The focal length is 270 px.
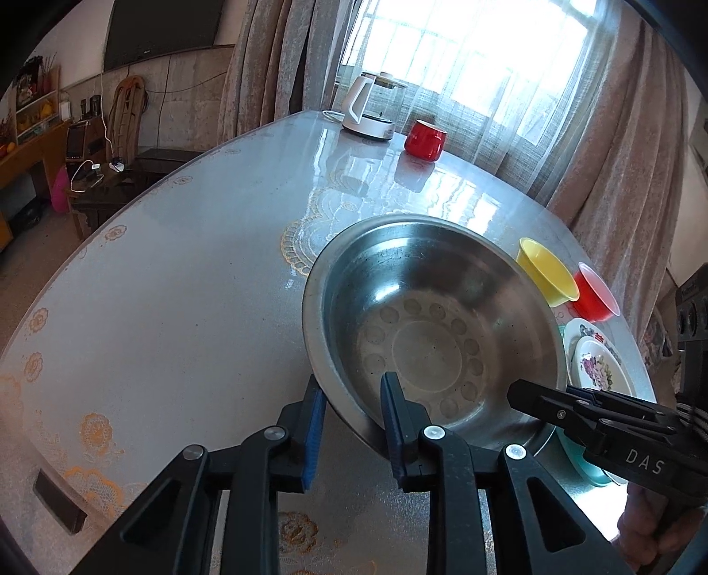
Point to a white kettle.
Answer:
(367, 111)

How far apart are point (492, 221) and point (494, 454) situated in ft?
1.510

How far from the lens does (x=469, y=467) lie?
0.058m

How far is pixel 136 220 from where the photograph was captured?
202 mm

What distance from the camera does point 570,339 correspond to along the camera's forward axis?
20.2 centimetres

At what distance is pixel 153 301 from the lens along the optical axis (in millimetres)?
158

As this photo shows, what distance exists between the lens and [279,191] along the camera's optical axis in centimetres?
28.9

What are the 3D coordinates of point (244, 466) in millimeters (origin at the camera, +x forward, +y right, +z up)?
(60, -29, -42)

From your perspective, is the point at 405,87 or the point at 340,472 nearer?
the point at 340,472

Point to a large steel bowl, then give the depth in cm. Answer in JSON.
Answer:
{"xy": [434, 336], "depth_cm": 18.8}

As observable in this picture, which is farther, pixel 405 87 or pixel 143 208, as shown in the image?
pixel 405 87

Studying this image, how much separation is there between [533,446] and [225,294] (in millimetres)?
217

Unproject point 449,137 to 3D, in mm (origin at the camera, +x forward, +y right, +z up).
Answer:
(887, 397, 695)

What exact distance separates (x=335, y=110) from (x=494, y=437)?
1144mm

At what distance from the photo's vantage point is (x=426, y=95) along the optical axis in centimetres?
79.3

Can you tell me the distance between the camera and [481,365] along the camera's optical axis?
0.177 metres

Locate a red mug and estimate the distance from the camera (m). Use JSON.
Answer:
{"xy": [425, 139], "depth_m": 0.509}

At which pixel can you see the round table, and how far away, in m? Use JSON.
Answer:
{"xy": [177, 288], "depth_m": 0.171}

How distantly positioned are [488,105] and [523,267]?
0.932 meters

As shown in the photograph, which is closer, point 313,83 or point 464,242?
point 464,242

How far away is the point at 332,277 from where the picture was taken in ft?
0.478
